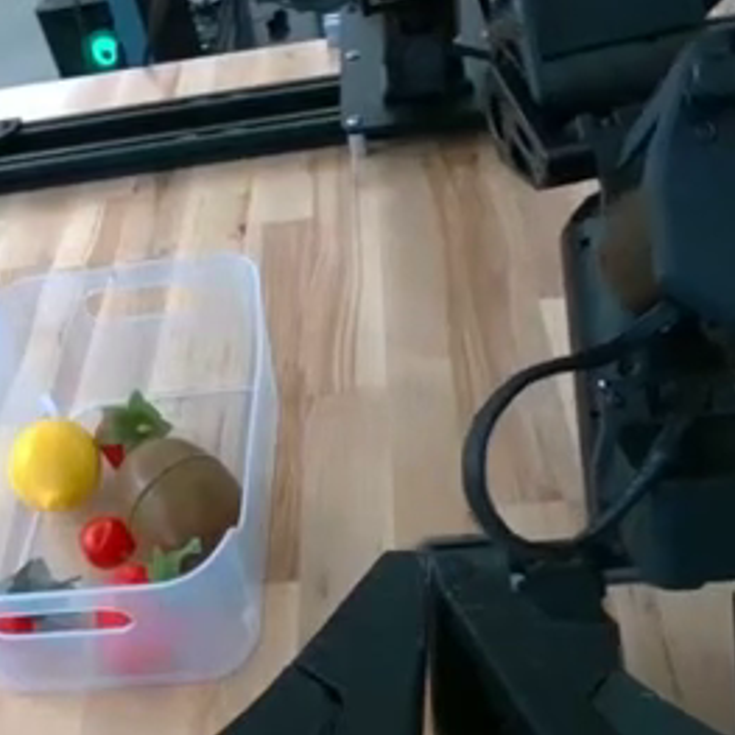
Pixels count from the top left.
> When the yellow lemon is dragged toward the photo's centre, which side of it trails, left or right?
Left
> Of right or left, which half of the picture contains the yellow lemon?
Left
